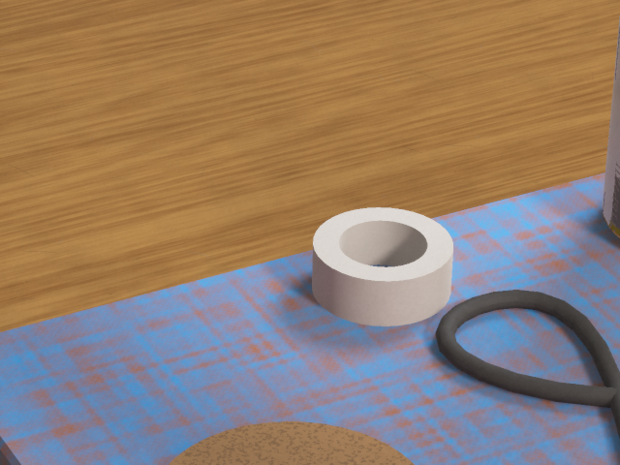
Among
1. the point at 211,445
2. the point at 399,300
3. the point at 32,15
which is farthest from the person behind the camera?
the point at 32,15

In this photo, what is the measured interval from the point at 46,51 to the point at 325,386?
1.565 m

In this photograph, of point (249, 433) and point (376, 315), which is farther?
point (376, 315)

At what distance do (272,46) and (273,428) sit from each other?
1.596 meters

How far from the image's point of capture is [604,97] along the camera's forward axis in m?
2.384

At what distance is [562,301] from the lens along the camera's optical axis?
3.094 ft

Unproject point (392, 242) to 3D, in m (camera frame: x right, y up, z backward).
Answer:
(0.030, -0.004, -0.969)

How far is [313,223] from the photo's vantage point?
2.186 meters

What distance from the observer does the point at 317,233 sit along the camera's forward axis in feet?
3.135

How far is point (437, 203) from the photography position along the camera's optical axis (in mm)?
2217

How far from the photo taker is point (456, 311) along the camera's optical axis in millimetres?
936

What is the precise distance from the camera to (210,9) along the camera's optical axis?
251.8cm

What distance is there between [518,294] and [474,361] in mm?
47

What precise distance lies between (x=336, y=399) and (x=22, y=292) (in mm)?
1210

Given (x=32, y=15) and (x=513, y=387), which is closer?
(x=513, y=387)

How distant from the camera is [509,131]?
2326 mm

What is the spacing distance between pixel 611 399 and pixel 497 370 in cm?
4.0

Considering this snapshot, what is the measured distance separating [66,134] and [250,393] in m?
1.423

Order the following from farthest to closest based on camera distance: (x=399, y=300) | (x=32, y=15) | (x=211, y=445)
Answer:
1. (x=32, y=15)
2. (x=399, y=300)
3. (x=211, y=445)

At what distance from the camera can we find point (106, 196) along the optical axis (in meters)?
2.216

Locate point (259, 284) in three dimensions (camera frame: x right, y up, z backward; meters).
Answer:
(-0.019, -0.019, -0.961)

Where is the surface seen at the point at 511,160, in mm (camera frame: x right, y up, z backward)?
(174, 62, -2283)

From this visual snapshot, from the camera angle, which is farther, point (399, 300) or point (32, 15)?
point (32, 15)
